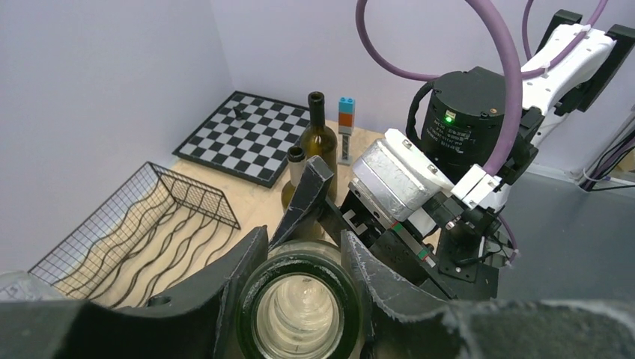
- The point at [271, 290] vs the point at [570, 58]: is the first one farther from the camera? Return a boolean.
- False
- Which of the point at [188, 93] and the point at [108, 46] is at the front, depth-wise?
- The point at [108, 46], by the look of it.
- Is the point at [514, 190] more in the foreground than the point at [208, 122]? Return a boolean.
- True
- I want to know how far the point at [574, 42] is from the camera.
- Roughly 0.35 m.
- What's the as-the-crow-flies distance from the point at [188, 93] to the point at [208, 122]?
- roughly 0.10 m
